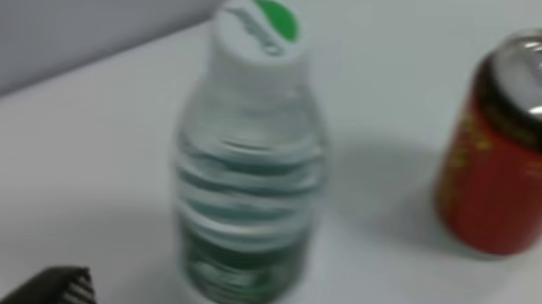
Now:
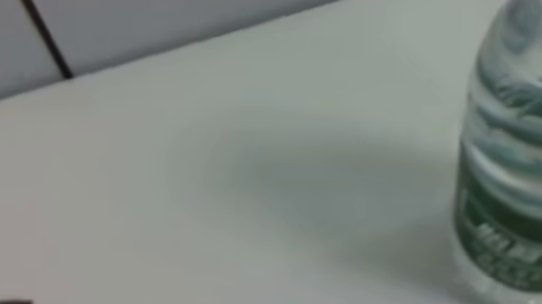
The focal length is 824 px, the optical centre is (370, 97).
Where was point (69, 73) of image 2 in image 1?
out of view
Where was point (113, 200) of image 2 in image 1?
out of view
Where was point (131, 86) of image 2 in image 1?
out of view
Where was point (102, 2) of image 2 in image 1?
out of view
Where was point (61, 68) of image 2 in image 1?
out of view
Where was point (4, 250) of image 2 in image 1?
out of view
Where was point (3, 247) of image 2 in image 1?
out of view
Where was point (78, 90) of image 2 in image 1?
out of view
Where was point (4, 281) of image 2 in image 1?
out of view
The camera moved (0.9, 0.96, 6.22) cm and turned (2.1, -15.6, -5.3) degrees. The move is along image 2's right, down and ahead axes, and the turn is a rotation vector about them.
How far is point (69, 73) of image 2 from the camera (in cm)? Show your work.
Match in image 1: out of view, so can't triangulate
Depth by eye ~ 36.0 cm
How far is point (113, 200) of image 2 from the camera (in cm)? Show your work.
Match in image 1: out of view, so can't triangulate
Depth by eye ~ 30.8 cm
